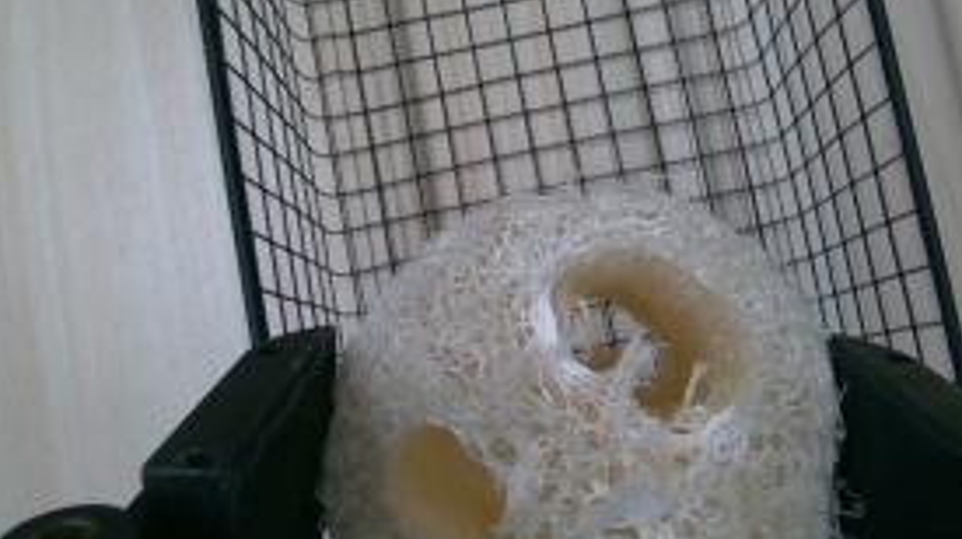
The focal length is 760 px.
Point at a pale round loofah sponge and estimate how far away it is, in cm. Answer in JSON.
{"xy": [575, 498], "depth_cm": 7.7}
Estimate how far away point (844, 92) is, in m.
0.238
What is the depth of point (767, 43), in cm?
24.1
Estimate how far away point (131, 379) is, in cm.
24.6
